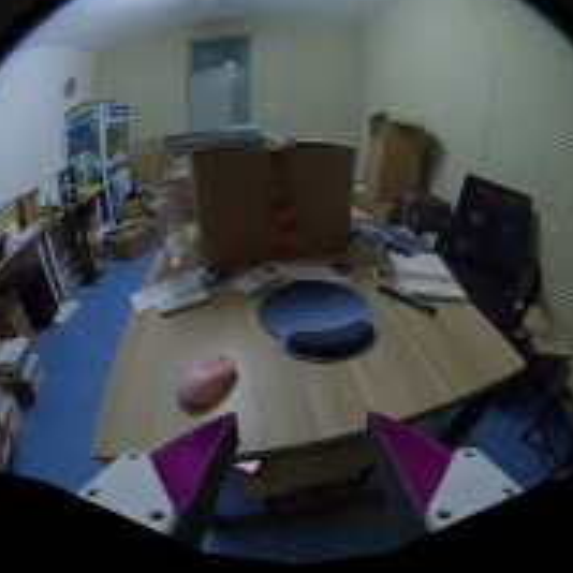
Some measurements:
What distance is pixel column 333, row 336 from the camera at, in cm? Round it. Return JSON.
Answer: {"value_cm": 47}
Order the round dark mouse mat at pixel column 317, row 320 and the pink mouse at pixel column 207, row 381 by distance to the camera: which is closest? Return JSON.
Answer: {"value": "pink mouse"}
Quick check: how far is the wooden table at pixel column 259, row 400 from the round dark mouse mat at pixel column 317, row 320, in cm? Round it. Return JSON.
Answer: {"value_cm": 21}
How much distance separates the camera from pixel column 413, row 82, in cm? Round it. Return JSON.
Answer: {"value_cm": 201}
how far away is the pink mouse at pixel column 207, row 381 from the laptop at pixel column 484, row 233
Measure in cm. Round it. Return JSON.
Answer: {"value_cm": 162}
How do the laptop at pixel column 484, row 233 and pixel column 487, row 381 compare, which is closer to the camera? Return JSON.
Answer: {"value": "pixel column 487, row 381"}
